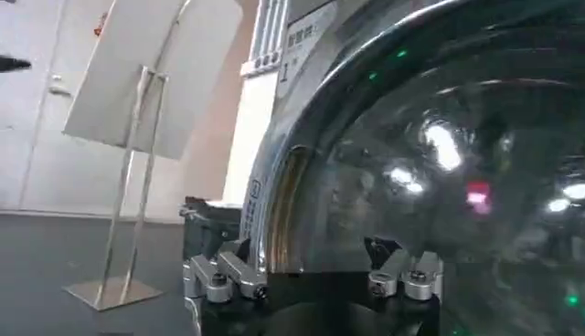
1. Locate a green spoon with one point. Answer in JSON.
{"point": null}
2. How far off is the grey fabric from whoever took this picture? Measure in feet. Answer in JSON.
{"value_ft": null}
